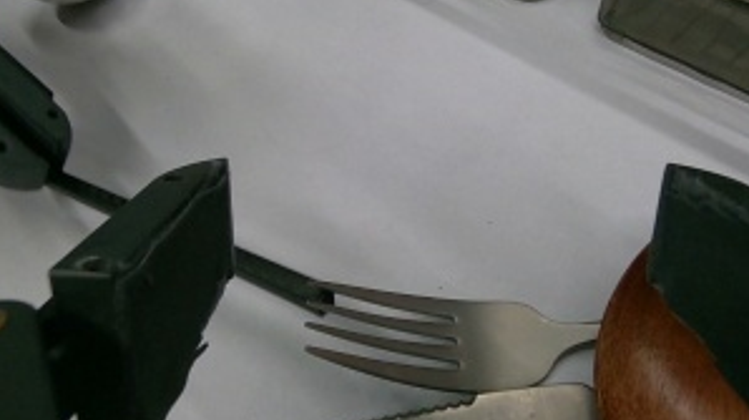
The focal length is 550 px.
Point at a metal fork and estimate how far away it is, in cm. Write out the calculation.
Position in the image: (496, 343)
Opposite edges: (446, 388), (455, 300)
Size in pixels = sqrt((455 - 446)**2 + (388 - 300)**2) = 88 px
Physical size ~ 2.2 cm
Depth = focal length * physical size / size in pixels = 550 * 2.2 / 88 = 13.8 cm
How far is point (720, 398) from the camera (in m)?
0.104
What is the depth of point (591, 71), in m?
0.199
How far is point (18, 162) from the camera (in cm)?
15.0
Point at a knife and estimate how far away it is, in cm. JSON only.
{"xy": [536, 418], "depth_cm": 12.3}
